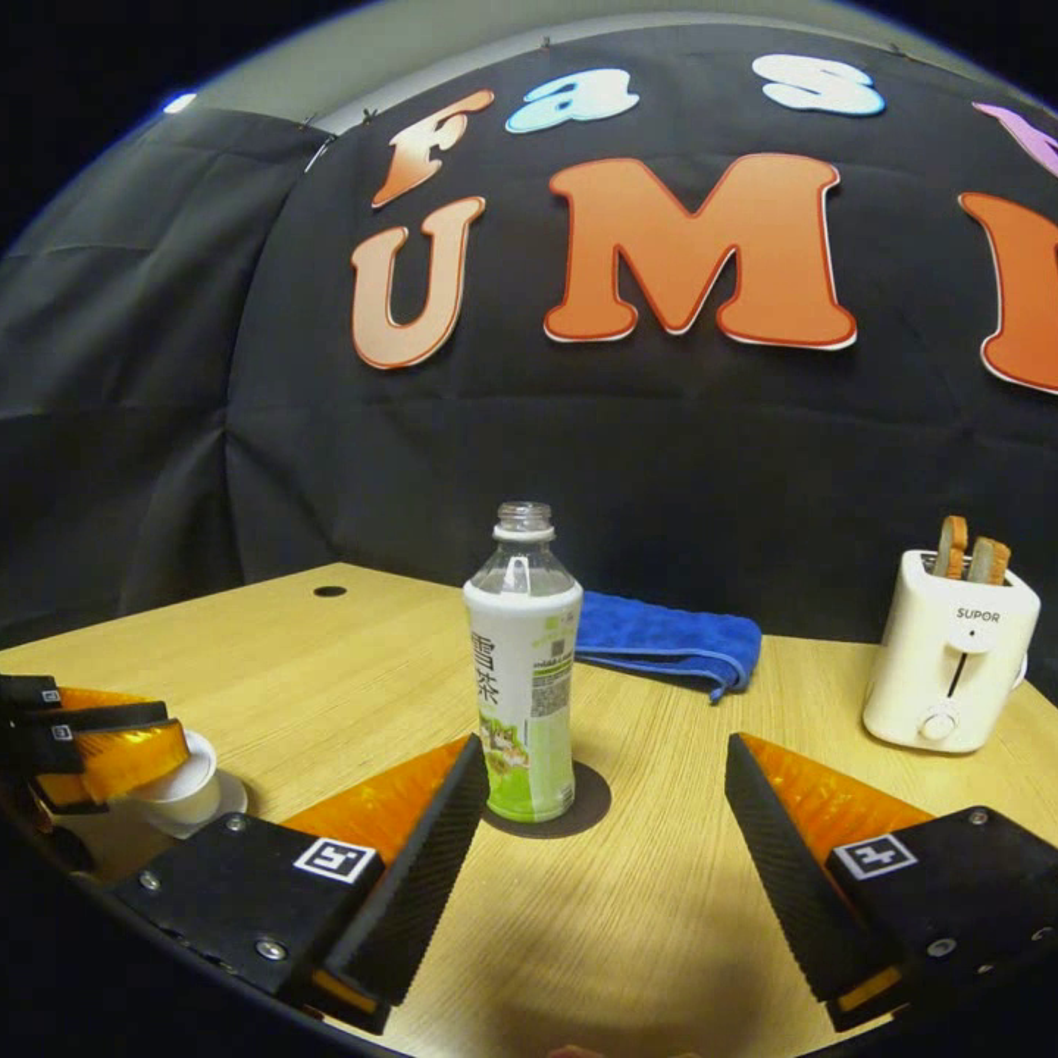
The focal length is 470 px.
### the bottle at (520, 589), width
roughly 4.7 centimeters

### How far is the bottle at (520, 589) away from the dark round coaster at (587, 813)?
roughly 19.1 centimeters

